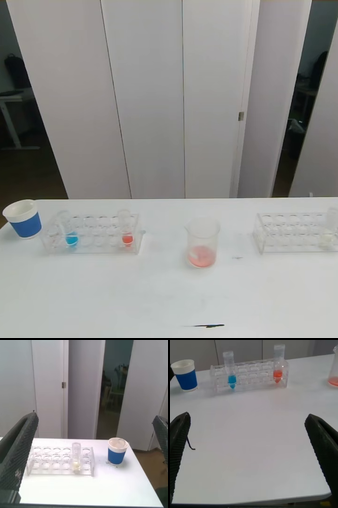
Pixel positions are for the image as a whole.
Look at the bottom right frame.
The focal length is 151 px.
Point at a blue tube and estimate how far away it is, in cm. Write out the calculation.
Pixel: (229, 372)
Edges: (227, 351), (232, 389)
Size in pixels = √((232 − 227)² + (389 − 351)²) = 38 px
Real size ≈ 11.3 cm
Distance from the camera = focal length × real size ÷ size in pixels = 151 × 11.3 ÷ 38 = 44.9 cm
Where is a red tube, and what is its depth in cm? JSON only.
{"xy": [278, 365], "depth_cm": 45.4}
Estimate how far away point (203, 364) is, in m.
1.330
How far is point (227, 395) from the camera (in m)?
0.484
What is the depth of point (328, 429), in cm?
9.5
